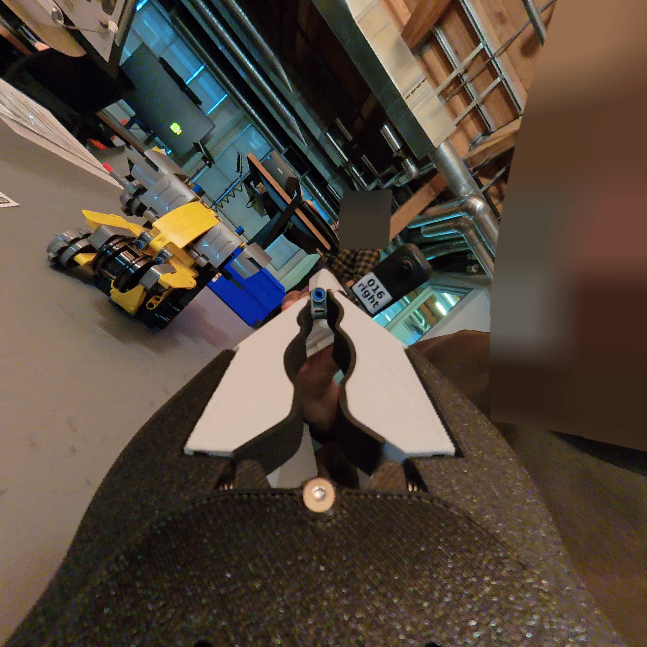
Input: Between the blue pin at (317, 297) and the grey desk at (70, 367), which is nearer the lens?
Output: the blue pin
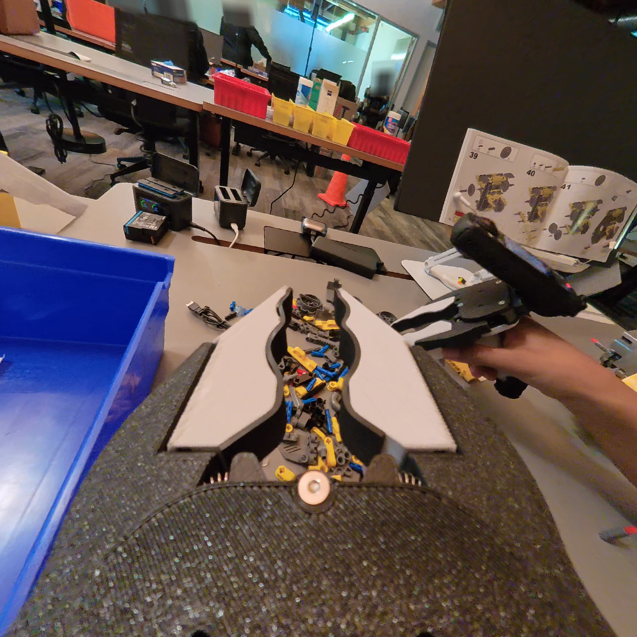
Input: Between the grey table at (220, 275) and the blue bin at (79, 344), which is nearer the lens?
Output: the blue bin
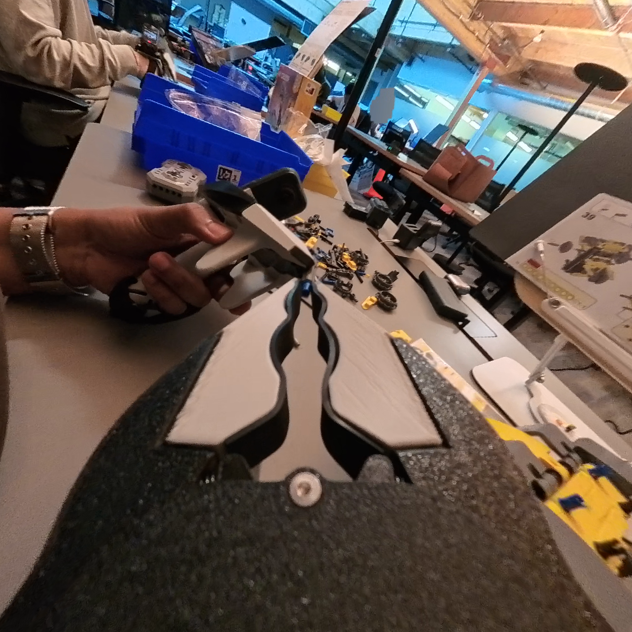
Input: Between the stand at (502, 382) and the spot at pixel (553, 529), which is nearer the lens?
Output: the spot at pixel (553, 529)
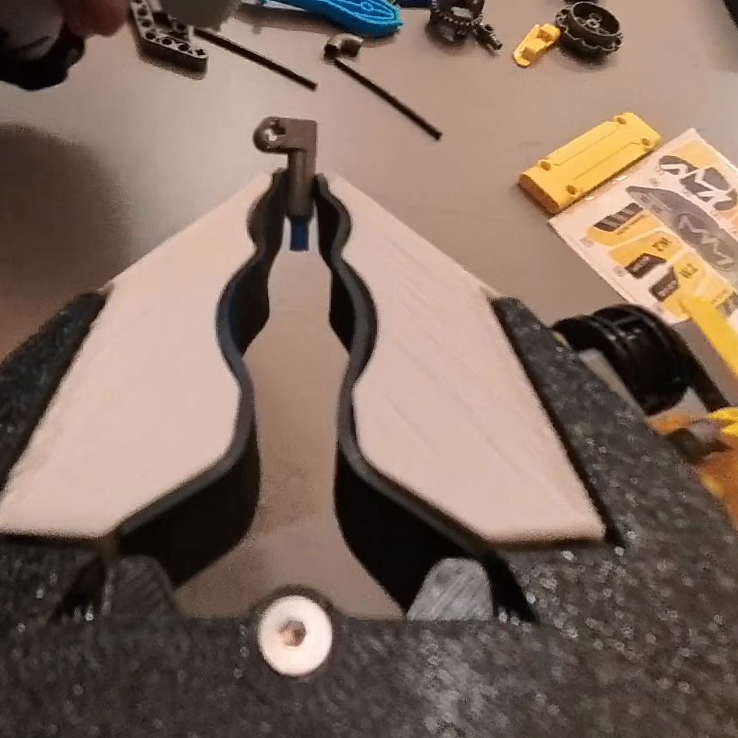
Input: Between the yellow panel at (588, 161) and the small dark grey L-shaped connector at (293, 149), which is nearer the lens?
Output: the small dark grey L-shaped connector
